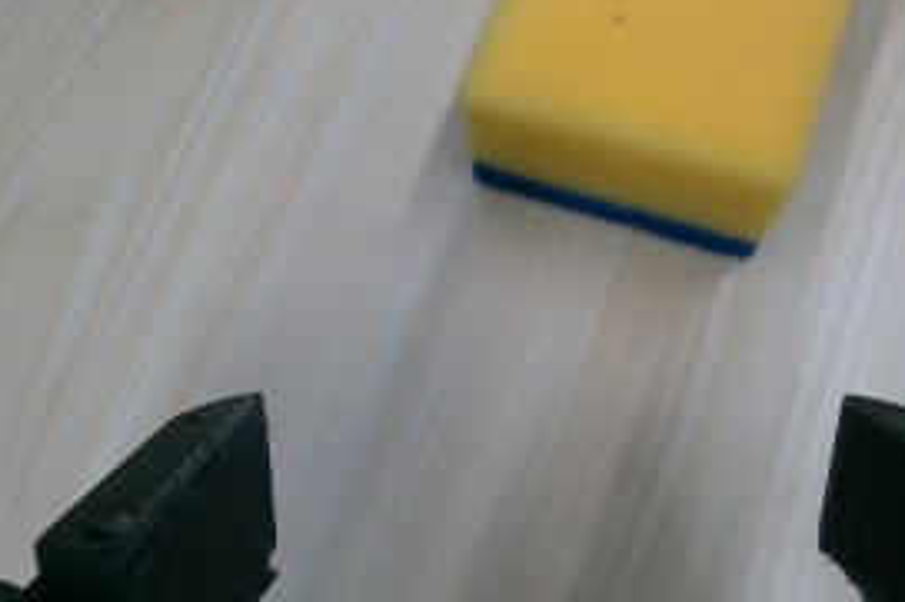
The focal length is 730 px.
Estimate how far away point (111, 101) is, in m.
0.193
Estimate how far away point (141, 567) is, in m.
0.065
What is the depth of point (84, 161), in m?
0.190
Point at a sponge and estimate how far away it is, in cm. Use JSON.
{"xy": [663, 98], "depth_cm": 14.0}
